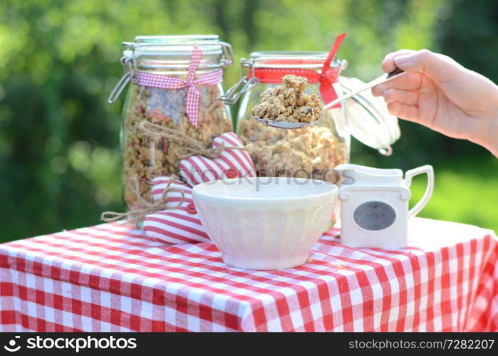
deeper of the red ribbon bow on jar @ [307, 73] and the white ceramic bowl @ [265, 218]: The red ribbon bow on jar.
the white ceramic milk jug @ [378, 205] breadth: 10.6 cm.
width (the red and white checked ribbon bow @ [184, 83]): 9.6 cm.
